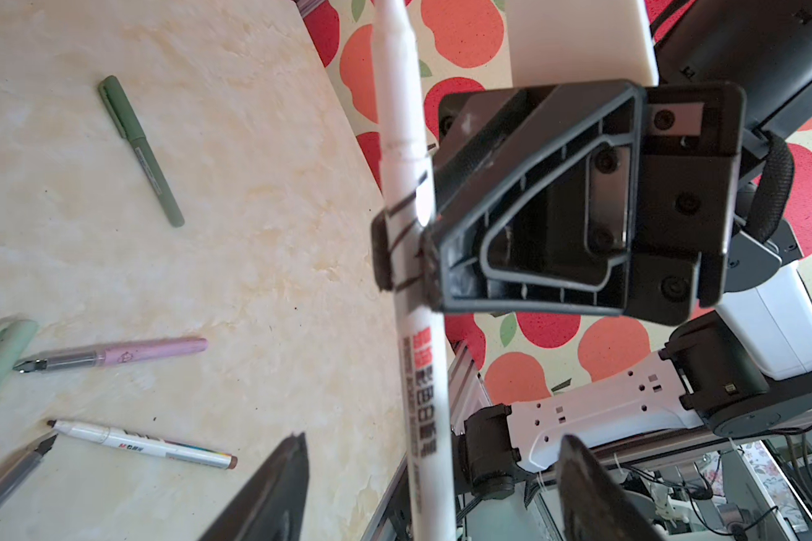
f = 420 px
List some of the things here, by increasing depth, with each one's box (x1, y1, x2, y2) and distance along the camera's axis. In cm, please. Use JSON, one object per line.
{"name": "pink pen", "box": [13, 337, 208, 373], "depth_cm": 29.4}
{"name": "green marker", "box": [98, 75, 184, 227], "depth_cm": 36.7}

